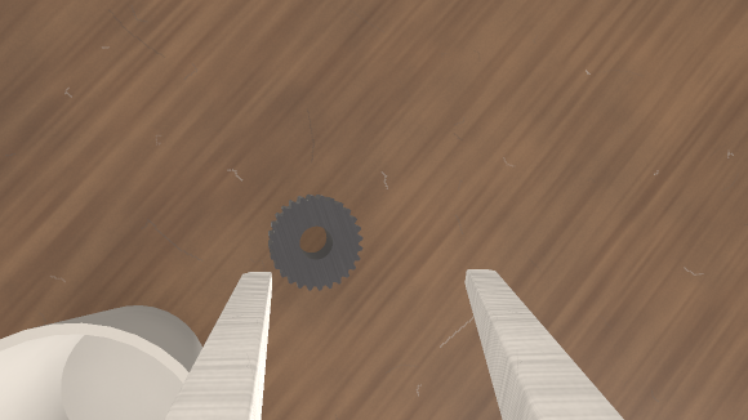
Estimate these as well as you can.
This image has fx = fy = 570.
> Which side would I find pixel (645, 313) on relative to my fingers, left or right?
Right
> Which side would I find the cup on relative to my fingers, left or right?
Left
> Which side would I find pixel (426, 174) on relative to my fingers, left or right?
Right
